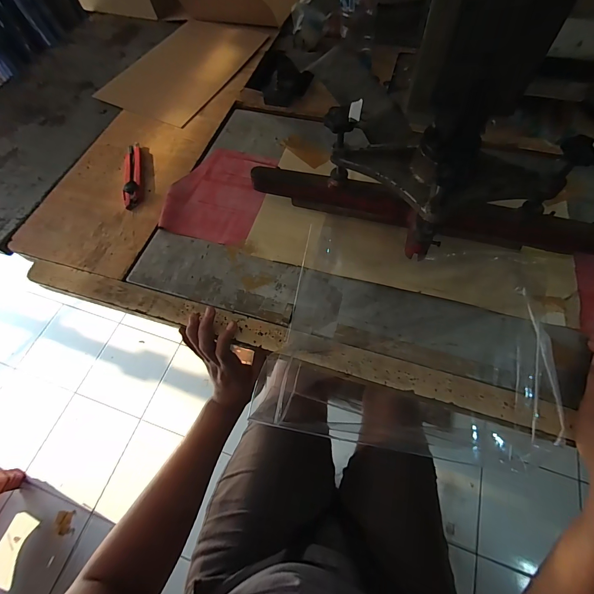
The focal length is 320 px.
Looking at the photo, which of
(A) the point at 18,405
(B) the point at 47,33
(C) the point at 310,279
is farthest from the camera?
(B) the point at 47,33

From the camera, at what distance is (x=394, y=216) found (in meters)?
0.44

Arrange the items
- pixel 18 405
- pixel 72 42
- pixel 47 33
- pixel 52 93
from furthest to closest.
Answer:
pixel 47 33, pixel 18 405, pixel 72 42, pixel 52 93

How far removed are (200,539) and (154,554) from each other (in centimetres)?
11.9

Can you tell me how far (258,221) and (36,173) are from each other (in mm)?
425

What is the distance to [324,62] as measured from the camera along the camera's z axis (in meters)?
0.42

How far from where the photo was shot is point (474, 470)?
1.10 meters

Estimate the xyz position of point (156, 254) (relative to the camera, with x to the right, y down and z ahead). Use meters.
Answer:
(-0.207, -0.067, 0.472)

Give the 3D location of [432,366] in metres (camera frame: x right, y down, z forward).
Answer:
(0.162, 0.079, 0.379)

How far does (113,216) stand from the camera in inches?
20.00

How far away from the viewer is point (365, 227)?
464mm

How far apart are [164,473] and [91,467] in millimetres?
1030

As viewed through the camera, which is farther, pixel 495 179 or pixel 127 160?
pixel 127 160

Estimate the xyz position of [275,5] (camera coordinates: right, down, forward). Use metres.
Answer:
(-0.069, -0.939, 0.945)

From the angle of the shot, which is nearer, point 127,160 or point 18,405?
point 127,160

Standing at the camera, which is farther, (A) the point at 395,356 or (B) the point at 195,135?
(B) the point at 195,135

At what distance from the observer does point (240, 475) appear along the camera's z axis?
0.56 m

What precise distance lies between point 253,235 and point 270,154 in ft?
0.59

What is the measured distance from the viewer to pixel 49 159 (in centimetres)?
57.5

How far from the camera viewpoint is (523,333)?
377mm

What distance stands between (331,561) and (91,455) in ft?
3.79

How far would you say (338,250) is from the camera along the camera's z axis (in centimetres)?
44.3

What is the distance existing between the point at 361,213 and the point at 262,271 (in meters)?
0.17
